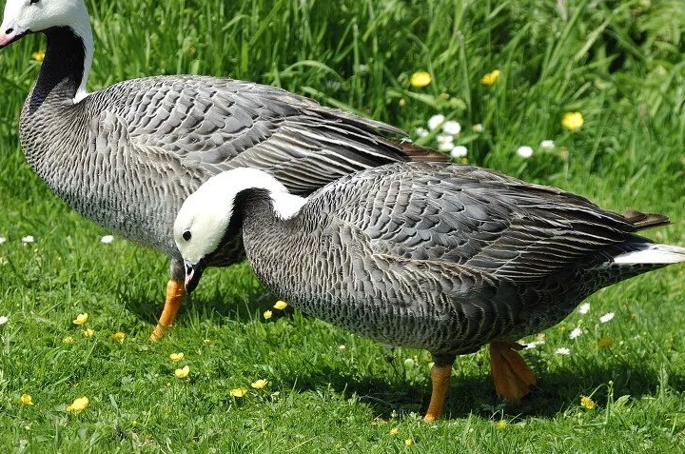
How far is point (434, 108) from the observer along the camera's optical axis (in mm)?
15132

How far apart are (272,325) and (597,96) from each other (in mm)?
5496

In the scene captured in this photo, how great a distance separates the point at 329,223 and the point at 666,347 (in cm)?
222

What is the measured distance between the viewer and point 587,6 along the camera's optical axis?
16.6 meters

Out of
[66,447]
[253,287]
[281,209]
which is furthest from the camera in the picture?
[253,287]

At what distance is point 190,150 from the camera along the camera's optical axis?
11.2 metres

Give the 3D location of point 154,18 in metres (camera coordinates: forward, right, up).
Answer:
(14.71, -1.21, 1.34)

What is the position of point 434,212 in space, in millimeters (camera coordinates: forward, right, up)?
(9534, 383, 60)

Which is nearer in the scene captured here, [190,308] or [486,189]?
[486,189]

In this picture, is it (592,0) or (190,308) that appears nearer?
(190,308)

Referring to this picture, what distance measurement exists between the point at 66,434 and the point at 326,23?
6.72 meters

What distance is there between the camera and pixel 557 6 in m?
16.2

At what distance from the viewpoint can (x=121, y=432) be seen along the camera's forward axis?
9.01 metres

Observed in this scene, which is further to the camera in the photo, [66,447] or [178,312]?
[178,312]

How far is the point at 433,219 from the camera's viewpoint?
9.50 m

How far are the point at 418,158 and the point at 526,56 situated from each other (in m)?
5.31

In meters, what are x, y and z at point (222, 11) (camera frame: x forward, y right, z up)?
(14.52, -0.76, 1.37)

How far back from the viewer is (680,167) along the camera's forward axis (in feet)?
49.5

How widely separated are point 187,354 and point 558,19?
6602mm

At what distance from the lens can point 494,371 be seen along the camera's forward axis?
10.4m

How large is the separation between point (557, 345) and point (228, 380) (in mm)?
1949

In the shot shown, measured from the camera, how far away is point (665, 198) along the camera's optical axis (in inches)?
581

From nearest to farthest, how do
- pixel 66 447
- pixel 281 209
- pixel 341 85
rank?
pixel 66 447 < pixel 281 209 < pixel 341 85
